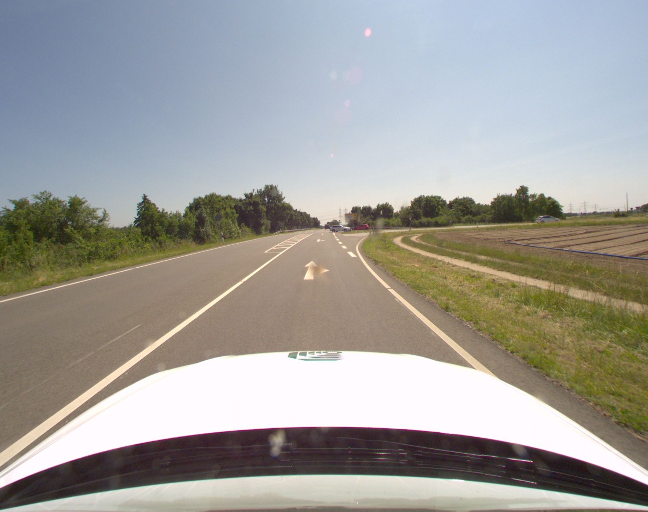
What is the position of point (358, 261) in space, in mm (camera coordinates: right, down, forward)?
(1421, 202, 13961)

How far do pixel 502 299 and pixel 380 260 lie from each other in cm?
727

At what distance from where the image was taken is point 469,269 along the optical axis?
38.7 ft

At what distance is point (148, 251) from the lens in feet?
71.1

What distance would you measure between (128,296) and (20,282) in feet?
17.8

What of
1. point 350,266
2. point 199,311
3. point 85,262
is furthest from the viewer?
point 85,262

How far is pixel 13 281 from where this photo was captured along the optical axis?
996cm

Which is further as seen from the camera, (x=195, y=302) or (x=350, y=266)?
(x=350, y=266)

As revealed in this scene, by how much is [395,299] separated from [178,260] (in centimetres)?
1151

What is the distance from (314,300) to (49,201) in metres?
27.2

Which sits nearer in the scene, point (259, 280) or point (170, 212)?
point (259, 280)

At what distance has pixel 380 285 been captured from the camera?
27.9ft

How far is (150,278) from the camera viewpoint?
9993mm

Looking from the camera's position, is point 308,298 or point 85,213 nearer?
point 308,298

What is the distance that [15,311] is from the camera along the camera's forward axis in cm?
617

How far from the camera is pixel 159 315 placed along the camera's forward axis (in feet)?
18.8

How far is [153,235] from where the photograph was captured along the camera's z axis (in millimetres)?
25722

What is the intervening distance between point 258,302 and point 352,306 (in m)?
1.88

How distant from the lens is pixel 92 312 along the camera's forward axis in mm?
5933

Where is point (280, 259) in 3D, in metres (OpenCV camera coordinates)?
(-1.99, 0.15, 14.87)

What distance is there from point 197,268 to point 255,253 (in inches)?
235

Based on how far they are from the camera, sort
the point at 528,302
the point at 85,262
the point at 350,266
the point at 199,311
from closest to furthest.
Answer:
the point at 199,311, the point at 528,302, the point at 350,266, the point at 85,262

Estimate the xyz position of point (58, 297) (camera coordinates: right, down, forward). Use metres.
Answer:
(-5.98, 0.92, 7.35)
